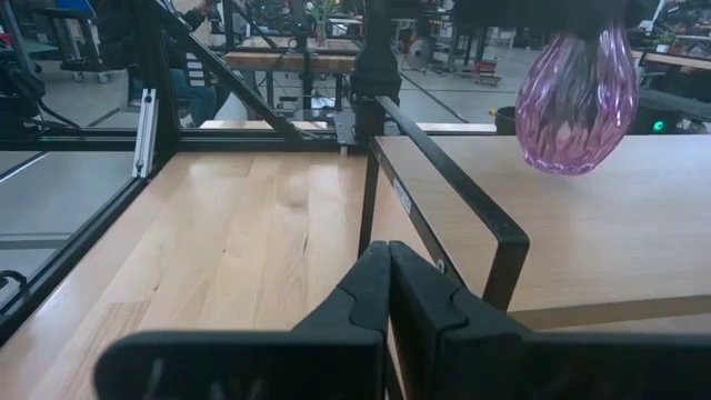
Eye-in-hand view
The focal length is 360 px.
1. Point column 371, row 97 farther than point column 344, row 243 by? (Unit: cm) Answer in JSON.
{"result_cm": 20.9}
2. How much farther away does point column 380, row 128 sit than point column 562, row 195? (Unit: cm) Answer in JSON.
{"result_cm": 44.1}
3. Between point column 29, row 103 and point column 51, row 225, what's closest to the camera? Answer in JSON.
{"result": "point column 29, row 103"}
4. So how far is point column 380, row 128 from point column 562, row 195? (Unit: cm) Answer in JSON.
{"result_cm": 46.3}
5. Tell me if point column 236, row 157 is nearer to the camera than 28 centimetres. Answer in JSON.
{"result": false}
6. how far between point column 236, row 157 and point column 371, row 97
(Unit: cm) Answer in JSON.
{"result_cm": 25.3}
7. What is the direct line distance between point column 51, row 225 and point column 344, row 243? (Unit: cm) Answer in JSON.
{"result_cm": 193.9}
